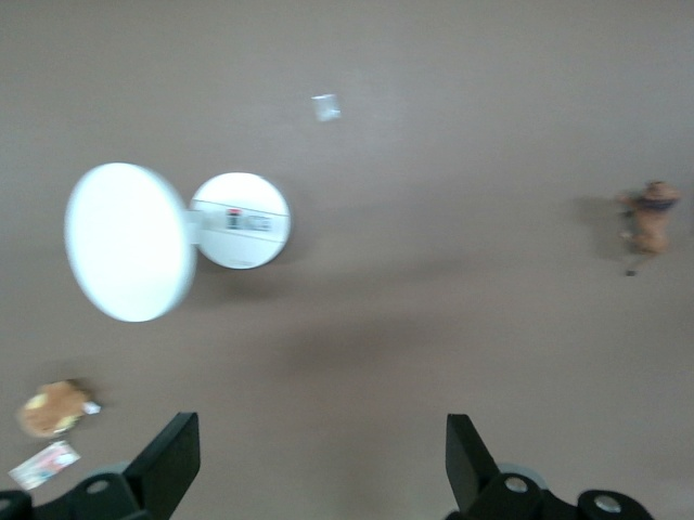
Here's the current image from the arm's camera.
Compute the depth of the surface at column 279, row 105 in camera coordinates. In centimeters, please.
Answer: Around 51.7 centimeters.
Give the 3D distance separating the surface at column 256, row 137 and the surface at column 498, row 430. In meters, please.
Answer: Roughly 0.525 meters in a straight line.
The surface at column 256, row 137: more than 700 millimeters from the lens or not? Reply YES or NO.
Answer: NO.
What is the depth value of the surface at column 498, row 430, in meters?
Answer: Roughly 0.604 meters from the viewpoint.
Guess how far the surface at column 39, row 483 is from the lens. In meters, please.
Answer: Maybe 0.603 meters.
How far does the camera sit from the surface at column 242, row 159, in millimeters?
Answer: It's 528 millimeters away.
